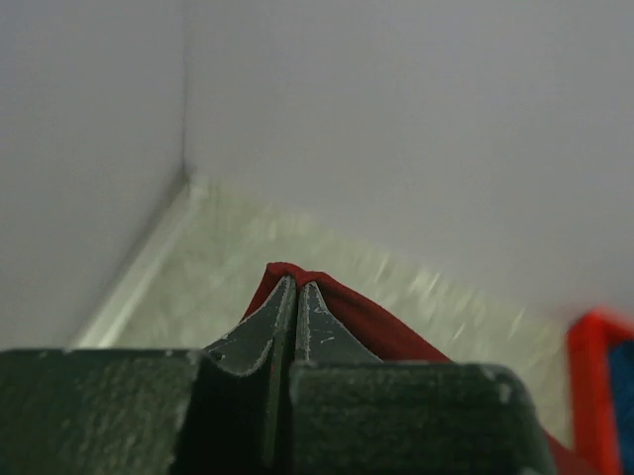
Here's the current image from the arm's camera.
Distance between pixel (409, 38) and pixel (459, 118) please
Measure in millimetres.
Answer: 118 millimeters.
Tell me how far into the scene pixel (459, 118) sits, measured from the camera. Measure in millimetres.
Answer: 481 millimeters.
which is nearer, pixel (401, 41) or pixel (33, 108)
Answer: Pixel (33, 108).
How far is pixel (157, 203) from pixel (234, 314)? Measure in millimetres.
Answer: 225 millimeters.
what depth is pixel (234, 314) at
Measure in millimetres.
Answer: 594 millimeters.
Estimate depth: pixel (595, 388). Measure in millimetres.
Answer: 609 millimeters.
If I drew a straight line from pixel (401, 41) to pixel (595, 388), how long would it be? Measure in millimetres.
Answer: 604 millimeters.
